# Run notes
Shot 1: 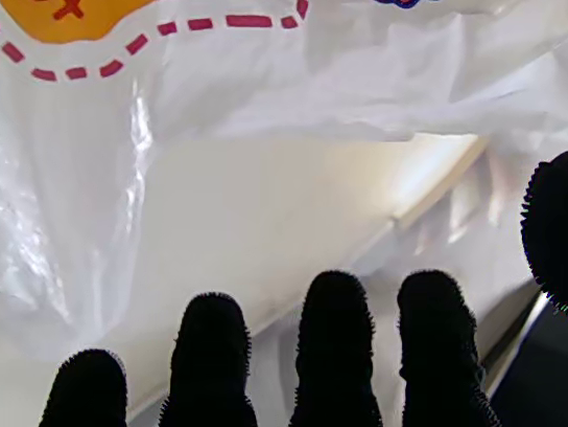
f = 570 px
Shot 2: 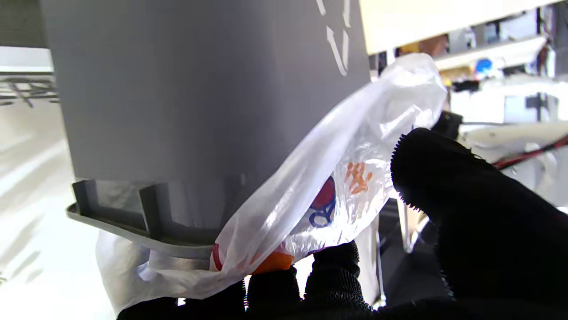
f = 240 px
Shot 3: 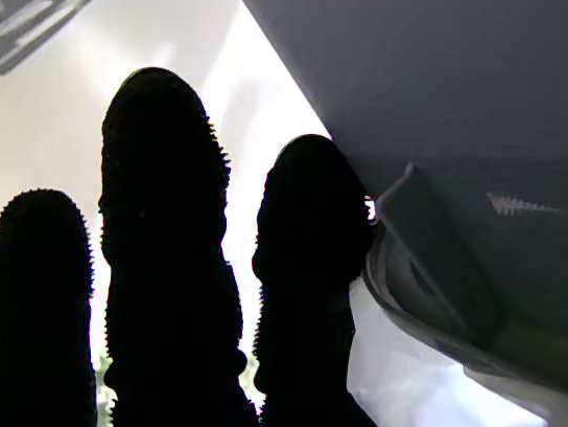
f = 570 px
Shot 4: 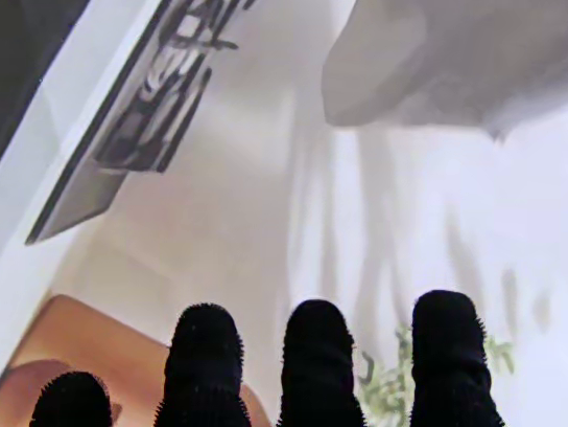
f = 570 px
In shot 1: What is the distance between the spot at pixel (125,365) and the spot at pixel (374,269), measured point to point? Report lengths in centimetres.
30.0 cm or so.
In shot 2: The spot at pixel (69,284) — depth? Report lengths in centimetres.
That's 29.9 cm.
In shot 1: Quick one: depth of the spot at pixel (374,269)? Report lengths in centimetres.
Maybe 66.3 cm.
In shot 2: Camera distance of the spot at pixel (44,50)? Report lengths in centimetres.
31.4 cm or so.
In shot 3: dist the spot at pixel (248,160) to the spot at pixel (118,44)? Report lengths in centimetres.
About 8.1 cm.
